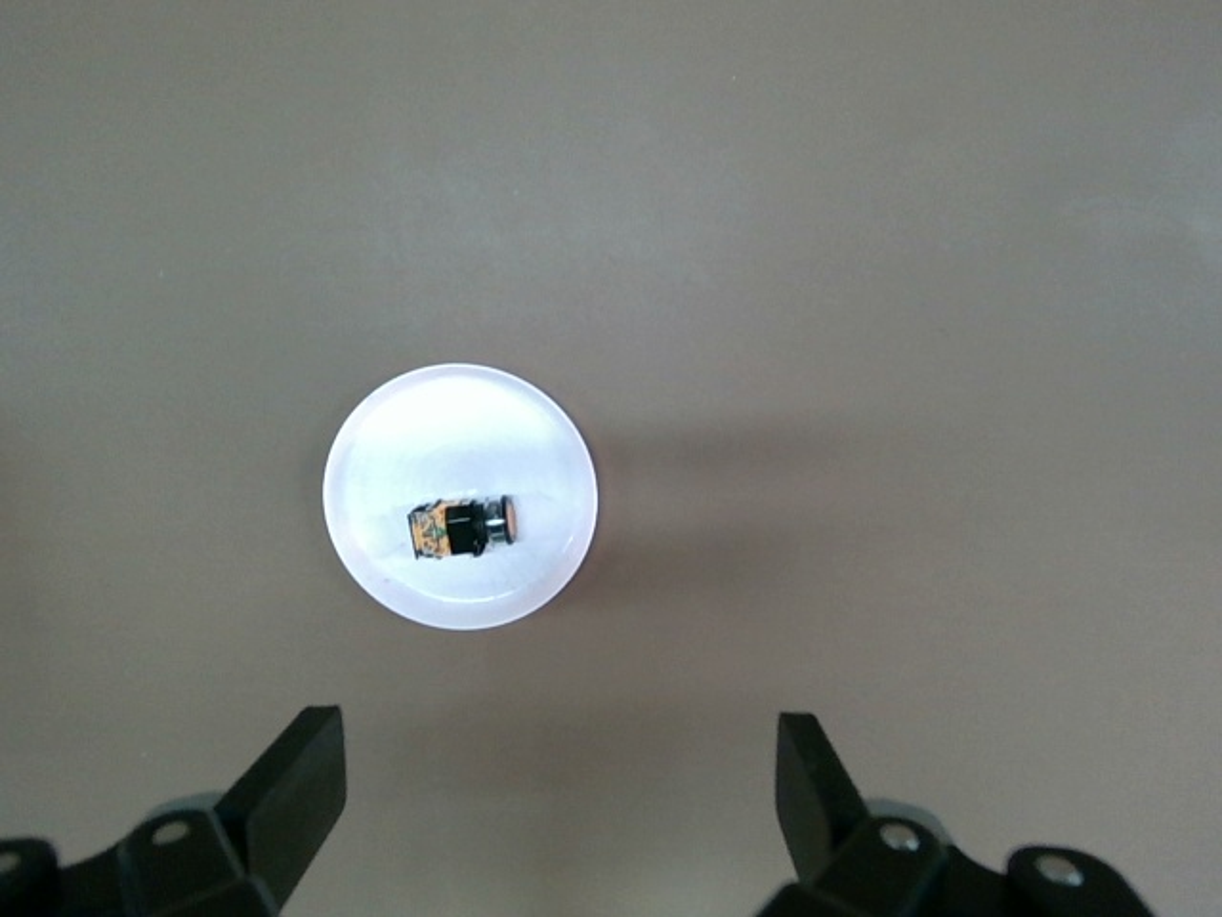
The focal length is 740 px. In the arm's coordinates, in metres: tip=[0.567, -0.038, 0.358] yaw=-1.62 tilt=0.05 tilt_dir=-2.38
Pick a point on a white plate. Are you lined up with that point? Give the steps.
White plate: at (455, 430)
Where the gripper would land: (577, 473)
Gap right in the picture ~ -0.084 m
Gap up in the picture ~ 0.031 m
Picture right, in the arm's axes = (cos(yaw), sin(yaw)) = (cos(-1.62), sin(-1.62)) = (-0.049, -0.999)
Picture up, in the arm's axes = (-sin(yaw), cos(yaw)) = (0.999, -0.049)
Move = gap right * picture right + gap up * picture up = -0.084 * (-0.049, -0.999) + 0.031 * (0.999, -0.049) = (0.035, 0.082) m
Goal = tip + move = (0.567, -0.038) + (0.035, 0.082) = (0.602, 0.044) m
Distance to move = sqrt(0.035**2 + 0.082**2) = 0.089 m
Lined up (within 0.02 m)? 0.089 >= 0.02, so no
